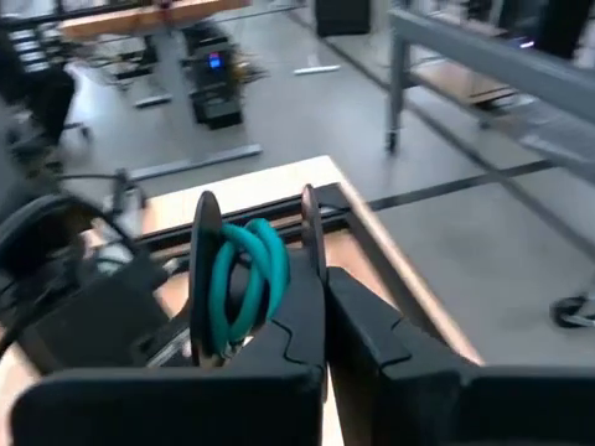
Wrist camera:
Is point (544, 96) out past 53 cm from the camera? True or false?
true

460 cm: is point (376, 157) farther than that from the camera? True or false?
false

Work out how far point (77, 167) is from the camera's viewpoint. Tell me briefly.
Looks like 226 cm.

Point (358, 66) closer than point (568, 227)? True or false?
false

